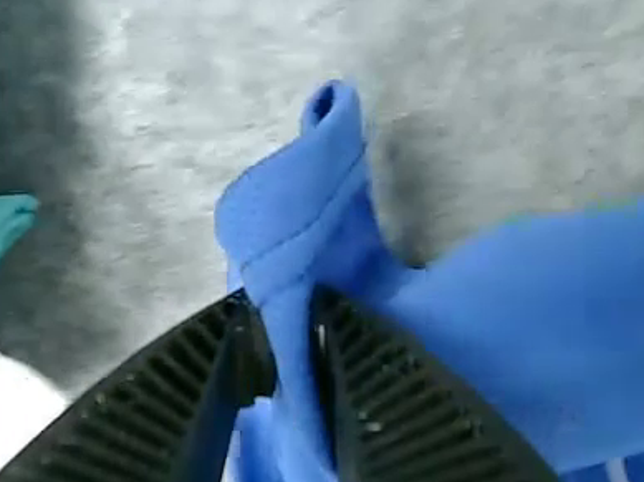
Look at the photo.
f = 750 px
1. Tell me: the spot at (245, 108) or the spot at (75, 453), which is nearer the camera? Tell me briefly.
Should be the spot at (75, 453).
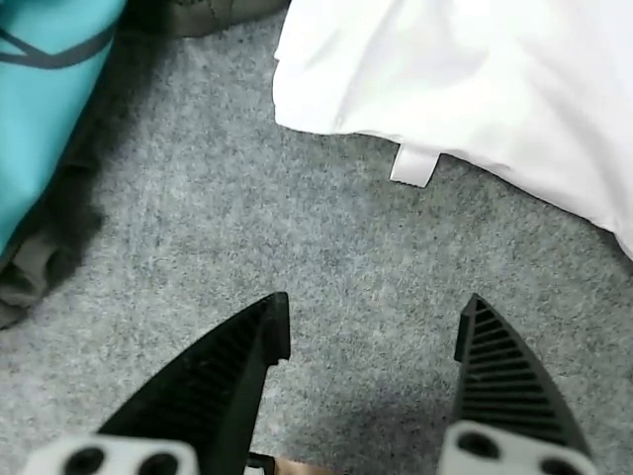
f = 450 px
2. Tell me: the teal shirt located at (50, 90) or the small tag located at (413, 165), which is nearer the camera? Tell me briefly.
Should be the teal shirt.
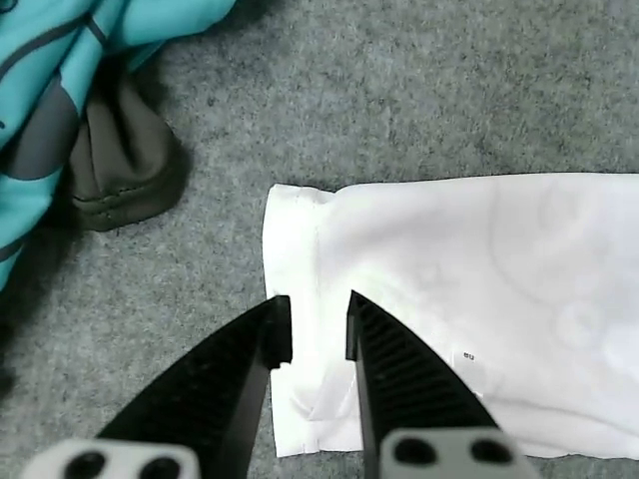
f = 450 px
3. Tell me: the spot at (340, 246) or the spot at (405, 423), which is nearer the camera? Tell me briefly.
Should be the spot at (405, 423).
